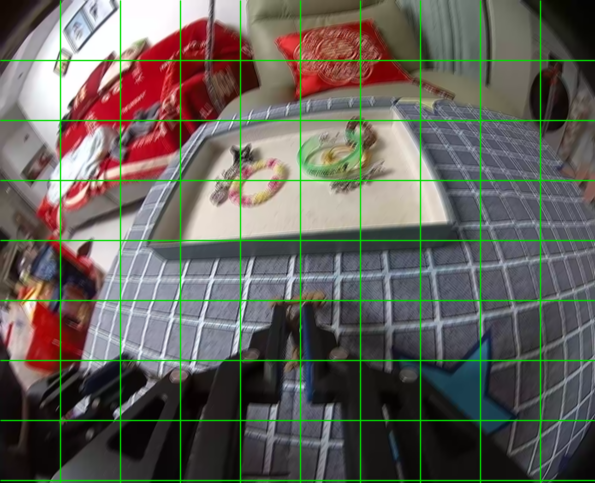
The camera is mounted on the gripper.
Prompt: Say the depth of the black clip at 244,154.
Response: roughly 28.6 cm

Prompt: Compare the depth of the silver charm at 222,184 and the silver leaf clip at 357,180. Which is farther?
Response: the silver charm

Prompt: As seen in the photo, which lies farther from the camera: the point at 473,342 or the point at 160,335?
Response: the point at 160,335

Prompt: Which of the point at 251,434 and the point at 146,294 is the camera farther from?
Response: the point at 146,294

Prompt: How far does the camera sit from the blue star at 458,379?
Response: roughly 11.1 cm

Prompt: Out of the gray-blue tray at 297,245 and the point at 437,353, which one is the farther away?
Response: the gray-blue tray at 297,245

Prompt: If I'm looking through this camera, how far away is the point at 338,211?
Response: roughly 20.8 cm

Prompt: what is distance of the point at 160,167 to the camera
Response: roughly 90.4 cm

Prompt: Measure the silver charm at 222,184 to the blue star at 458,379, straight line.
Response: roughly 31.1 cm

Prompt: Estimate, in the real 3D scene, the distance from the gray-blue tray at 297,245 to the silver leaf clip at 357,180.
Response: roughly 9.8 cm

